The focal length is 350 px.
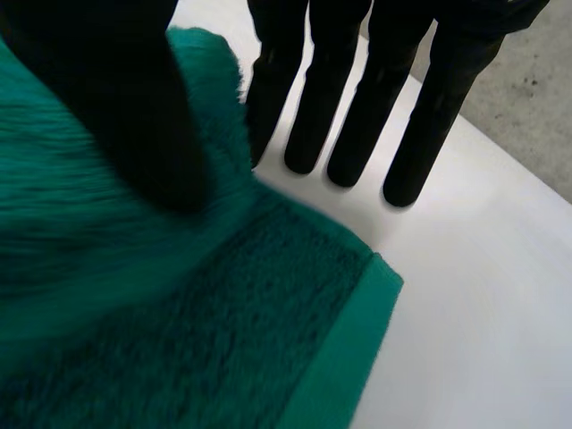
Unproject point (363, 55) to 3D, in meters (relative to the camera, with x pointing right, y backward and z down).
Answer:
(0.098, -0.426, -0.189)

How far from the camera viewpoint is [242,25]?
0.948 ft

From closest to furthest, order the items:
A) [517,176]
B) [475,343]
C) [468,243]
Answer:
[475,343]
[468,243]
[517,176]

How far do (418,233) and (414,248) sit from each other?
1.5 centimetres

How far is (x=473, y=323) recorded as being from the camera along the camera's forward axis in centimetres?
16.2

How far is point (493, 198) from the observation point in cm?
29.2

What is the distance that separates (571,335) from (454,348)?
10.3 cm

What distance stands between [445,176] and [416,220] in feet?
0.304

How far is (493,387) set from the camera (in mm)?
141

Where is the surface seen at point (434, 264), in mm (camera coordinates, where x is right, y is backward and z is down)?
(78, -180, 27)

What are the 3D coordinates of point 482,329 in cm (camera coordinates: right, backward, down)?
(9.2, -16.2, 5.5)

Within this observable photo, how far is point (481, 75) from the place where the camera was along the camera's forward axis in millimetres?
455

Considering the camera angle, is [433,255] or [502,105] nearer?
[433,255]

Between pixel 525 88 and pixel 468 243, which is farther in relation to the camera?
pixel 525 88

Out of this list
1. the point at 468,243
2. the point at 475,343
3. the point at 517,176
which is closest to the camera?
the point at 475,343

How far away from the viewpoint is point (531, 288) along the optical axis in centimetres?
21.2

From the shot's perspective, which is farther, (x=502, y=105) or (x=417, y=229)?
(x=502, y=105)

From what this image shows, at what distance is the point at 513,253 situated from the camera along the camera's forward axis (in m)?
0.235

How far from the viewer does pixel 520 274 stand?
0.218 metres

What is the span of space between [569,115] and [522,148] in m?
0.058

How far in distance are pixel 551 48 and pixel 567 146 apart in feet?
0.378

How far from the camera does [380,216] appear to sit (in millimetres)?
191

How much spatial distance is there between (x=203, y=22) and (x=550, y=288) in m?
0.298
